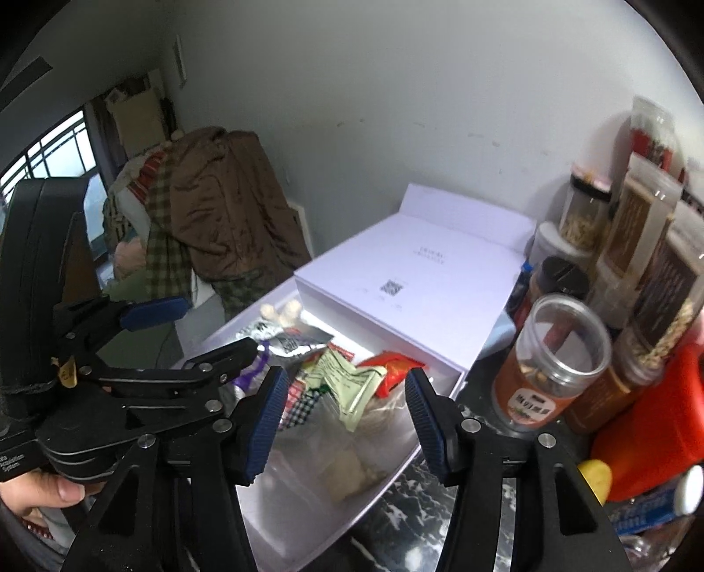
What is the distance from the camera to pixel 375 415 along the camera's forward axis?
0.655 ft

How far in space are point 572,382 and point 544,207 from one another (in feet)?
0.84

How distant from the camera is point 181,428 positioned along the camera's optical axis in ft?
0.26

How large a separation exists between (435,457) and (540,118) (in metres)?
0.38

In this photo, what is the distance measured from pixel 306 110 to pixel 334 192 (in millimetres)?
229

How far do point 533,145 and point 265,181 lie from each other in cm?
68.8

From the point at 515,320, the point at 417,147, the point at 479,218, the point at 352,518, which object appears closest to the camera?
the point at 352,518

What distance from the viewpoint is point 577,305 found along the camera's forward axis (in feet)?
0.56

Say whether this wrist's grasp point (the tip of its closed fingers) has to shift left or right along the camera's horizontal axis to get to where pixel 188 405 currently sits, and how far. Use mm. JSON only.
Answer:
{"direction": "left", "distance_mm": 64}

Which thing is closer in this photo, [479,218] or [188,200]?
[479,218]

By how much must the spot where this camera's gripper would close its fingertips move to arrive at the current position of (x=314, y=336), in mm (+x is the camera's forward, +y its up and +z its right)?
(105, 5, -30)

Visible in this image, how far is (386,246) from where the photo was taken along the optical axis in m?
0.35

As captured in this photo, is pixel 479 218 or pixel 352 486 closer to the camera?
pixel 352 486

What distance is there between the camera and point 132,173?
1.29m

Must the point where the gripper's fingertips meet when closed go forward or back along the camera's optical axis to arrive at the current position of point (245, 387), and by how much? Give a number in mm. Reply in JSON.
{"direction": "forward", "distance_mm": 69}

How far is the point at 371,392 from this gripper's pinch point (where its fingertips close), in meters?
0.08

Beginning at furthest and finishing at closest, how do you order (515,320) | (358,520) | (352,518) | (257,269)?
(257,269)
(515,320)
(358,520)
(352,518)

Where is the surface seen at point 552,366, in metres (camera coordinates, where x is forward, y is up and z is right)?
(0.148, -0.047, 0.146)

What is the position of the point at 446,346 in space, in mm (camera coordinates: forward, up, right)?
(220, -40, 85)

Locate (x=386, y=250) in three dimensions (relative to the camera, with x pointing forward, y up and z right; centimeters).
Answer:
(34.0, 6.5, 4.9)

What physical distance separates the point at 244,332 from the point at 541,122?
1.466 feet

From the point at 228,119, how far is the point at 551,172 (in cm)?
118.2

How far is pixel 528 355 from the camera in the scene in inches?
6.74

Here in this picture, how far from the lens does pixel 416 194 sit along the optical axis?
41.1 cm

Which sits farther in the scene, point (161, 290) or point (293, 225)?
point (293, 225)

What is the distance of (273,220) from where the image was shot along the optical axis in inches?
30.09

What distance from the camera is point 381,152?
1.515 feet
